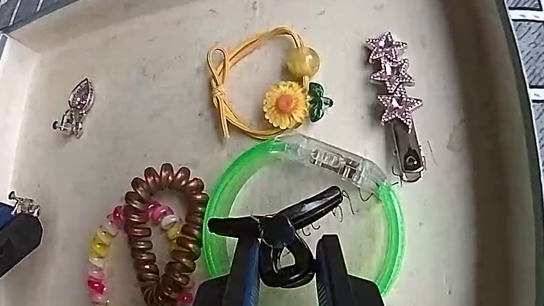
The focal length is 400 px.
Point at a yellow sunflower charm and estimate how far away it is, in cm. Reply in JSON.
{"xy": [286, 103], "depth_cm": 15.4}
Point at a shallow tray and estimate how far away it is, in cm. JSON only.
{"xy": [472, 280], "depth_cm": 12.8}
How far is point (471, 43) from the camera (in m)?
0.149
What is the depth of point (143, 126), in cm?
18.9
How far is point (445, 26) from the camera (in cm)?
15.5
